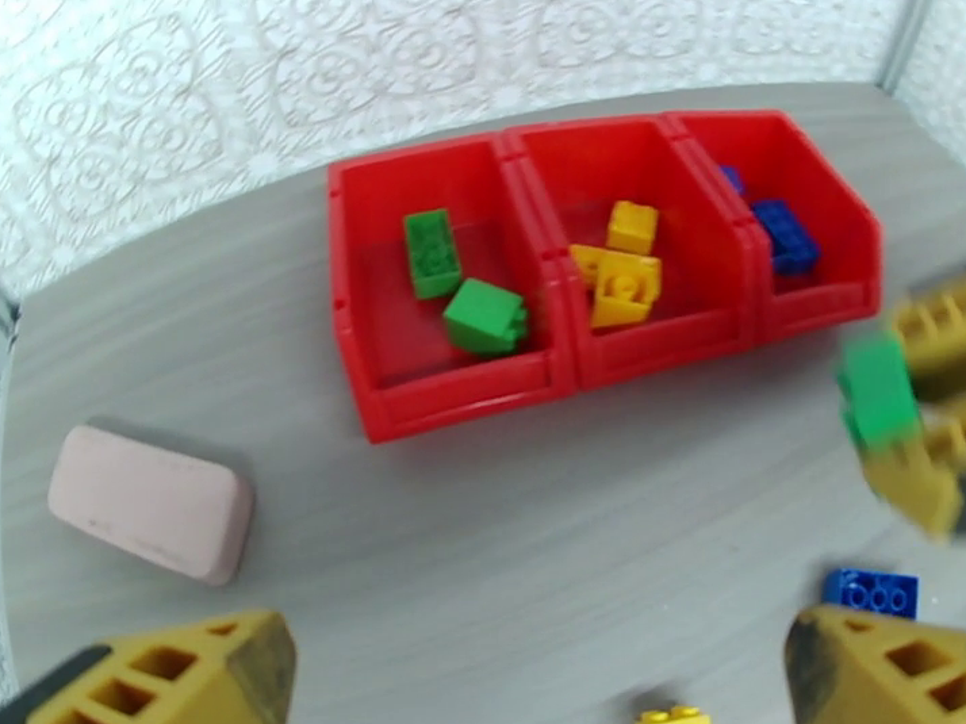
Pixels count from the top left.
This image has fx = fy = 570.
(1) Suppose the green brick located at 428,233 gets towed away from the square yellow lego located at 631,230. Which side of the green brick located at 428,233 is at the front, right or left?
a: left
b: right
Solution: a: left
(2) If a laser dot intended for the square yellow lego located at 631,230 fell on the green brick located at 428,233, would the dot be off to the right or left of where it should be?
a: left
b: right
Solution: a: left
